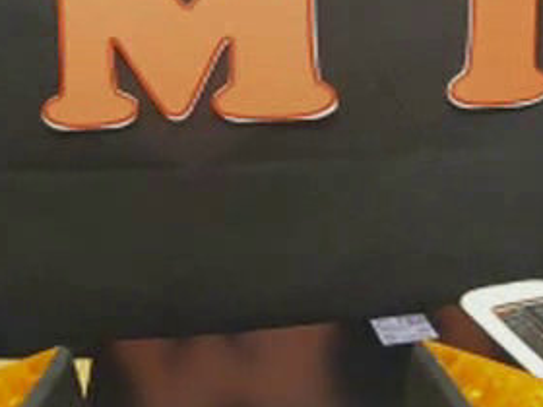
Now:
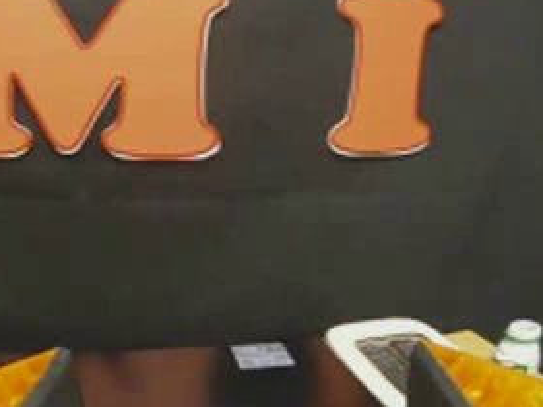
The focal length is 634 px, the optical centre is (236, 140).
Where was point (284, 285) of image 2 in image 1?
[414, 251]
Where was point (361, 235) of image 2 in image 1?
[485, 193]
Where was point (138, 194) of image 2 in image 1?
[255, 160]
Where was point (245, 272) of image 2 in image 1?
[373, 238]
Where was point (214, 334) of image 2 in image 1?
[345, 307]
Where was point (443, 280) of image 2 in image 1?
out of view
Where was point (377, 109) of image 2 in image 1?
[496, 58]
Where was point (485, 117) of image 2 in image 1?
out of view
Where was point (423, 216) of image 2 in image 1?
out of view
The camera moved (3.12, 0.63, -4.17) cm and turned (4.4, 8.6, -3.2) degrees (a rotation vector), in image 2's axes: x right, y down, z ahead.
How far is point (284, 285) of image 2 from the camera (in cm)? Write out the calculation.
In image 1: (414, 251)
Lens distortion: too large to triangulate
Depth ≈ 94.8 cm
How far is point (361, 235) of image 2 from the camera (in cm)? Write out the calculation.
In image 1: (485, 193)
Lens distortion: too large to triangulate
Depth ≈ 96.3 cm
